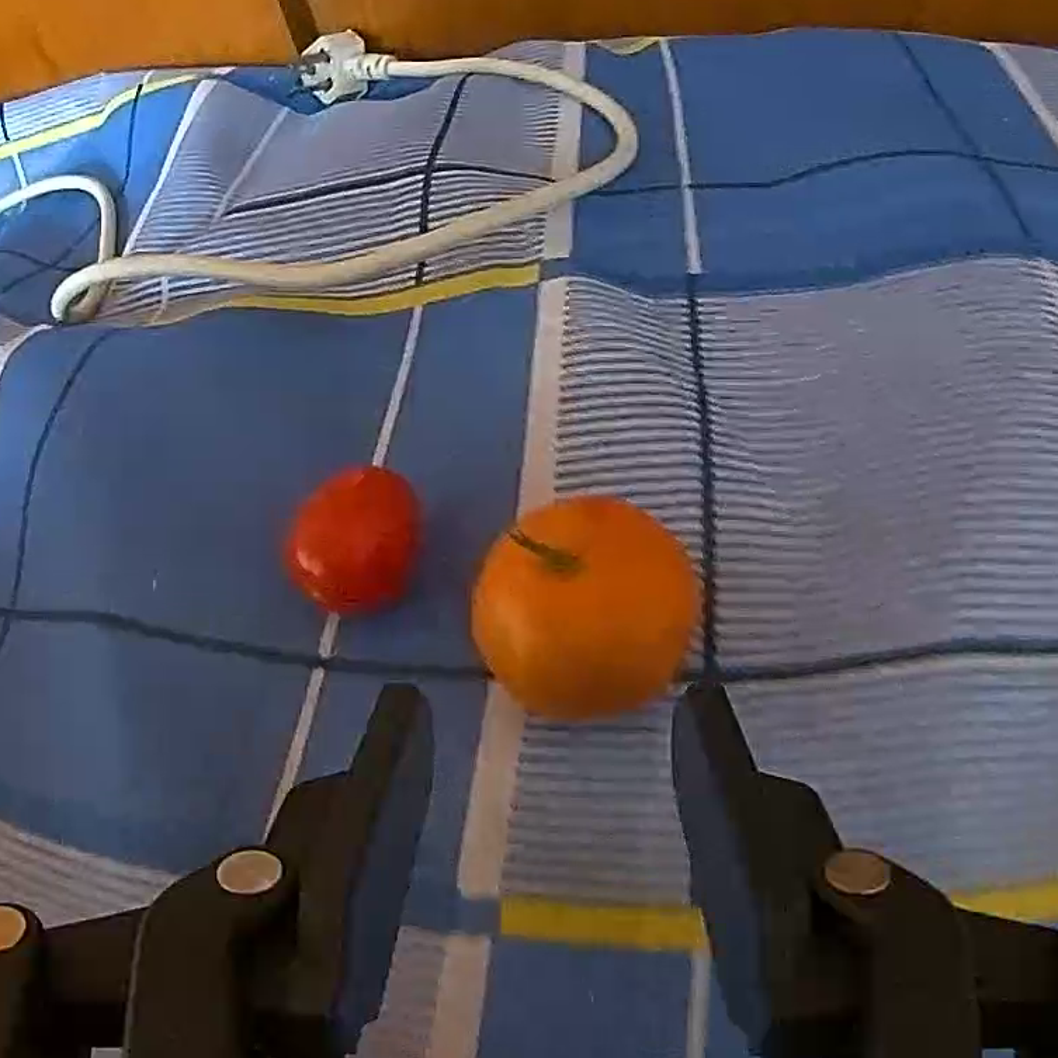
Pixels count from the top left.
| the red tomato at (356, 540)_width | 1.1 inches. |
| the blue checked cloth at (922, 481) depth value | 6.6 inches. |
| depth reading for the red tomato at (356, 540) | 6.5 inches. |
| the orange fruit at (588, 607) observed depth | 5.3 inches. |
